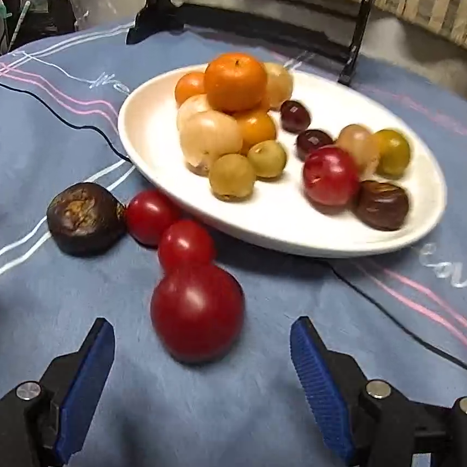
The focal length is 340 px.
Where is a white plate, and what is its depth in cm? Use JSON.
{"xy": [153, 137], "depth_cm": 24.3}
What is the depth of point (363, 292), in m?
0.174
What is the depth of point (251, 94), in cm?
20.9
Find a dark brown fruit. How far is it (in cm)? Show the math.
Location: (84, 219)
Opposite edges: (55, 242), (116, 198)
Span in the image = sqrt((116 - 55)^2 + (242 - 198)^2) = 75 px
Real span: about 4.2 cm
Depth = focal length * real span / span in the image = 340 * 4.2 / 75 = 19.0 cm
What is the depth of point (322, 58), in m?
0.480
